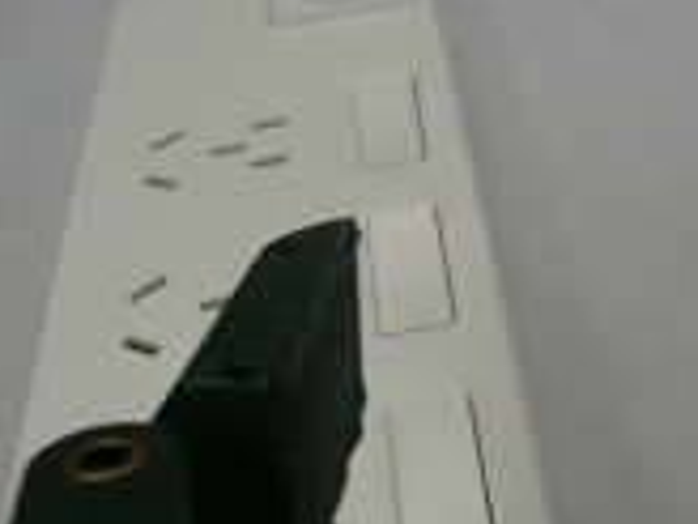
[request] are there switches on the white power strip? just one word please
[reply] yes
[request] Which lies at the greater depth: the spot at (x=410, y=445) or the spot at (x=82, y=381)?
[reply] the spot at (x=82, y=381)
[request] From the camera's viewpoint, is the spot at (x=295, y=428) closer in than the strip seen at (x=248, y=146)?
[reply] yep
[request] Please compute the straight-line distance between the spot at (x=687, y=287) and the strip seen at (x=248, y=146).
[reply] approximately 9.8 centimeters
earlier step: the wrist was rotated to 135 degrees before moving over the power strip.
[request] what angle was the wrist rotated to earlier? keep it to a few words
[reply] 135 degrees
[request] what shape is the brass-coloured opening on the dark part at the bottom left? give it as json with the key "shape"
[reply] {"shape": "round"}
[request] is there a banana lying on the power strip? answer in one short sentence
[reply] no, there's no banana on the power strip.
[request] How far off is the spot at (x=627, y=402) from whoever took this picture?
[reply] approximately 17.1 centimeters
